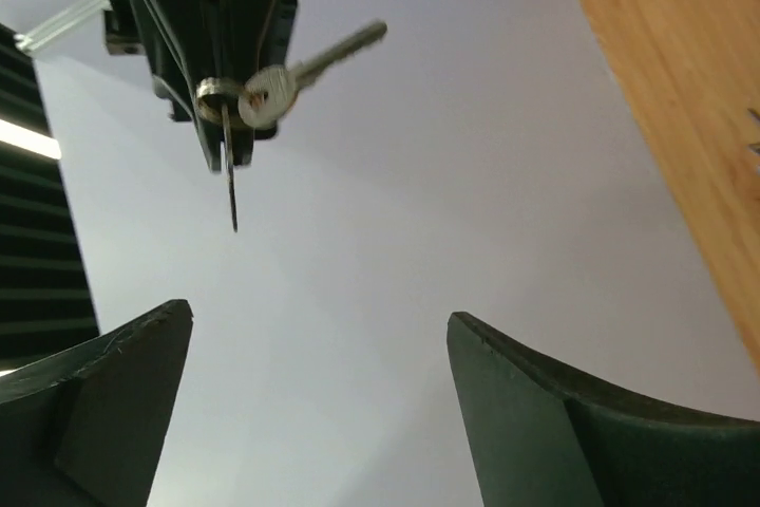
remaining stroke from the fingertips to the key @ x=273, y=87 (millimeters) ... 6
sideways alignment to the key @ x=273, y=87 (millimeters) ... 9 left
